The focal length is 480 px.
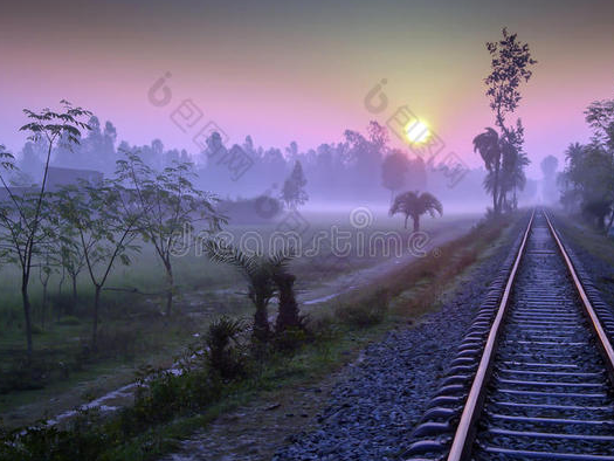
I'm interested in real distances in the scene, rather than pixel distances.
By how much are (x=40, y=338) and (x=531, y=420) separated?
15459mm

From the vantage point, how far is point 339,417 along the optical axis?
6.05 m

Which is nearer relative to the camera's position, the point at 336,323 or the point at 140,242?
the point at 336,323

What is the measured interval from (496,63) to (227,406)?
57.0m

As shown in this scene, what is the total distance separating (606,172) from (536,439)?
37883 mm

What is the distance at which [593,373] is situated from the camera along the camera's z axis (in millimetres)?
6576

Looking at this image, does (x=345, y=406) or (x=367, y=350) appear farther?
(x=367, y=350)

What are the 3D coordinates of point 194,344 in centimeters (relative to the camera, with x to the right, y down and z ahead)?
(-350, 355, 1479)

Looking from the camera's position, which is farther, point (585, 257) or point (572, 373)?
point (585, 257)

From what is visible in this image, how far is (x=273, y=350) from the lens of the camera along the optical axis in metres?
10.2

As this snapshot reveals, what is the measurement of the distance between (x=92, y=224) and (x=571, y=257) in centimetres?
1857

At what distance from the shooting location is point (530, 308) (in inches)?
433

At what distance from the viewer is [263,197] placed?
79.2 m

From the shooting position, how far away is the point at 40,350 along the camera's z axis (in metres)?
14.5

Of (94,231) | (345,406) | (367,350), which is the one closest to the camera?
(345,406)

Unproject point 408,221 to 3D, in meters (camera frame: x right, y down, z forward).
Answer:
(15.18, -1.30, 71.10)

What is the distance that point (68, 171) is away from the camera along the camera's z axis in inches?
2802

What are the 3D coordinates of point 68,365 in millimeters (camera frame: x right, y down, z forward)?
(-6765, 3832, 13446)

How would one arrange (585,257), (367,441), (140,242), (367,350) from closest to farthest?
1. (367,441)
2. (367,350)
3. (585,257)
4. (140,242)

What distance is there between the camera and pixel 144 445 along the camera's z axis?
5.69 meters

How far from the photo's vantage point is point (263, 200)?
260 feet

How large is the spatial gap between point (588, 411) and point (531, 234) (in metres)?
29.6

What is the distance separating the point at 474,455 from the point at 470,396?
1051 millimetres
